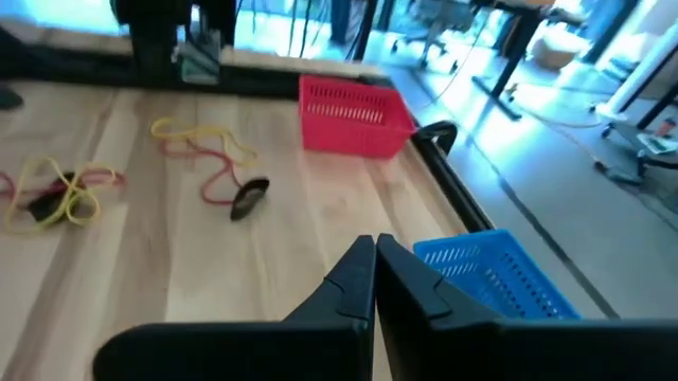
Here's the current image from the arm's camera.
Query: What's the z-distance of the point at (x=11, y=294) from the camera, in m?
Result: 0.248 m
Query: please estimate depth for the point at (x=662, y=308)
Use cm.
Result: 162.4 cm
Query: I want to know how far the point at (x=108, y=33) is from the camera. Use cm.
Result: 56.2 cm
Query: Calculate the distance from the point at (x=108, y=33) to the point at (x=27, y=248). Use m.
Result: 0.442 m
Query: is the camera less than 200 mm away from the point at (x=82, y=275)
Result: no
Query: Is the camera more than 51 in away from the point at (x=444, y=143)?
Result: no
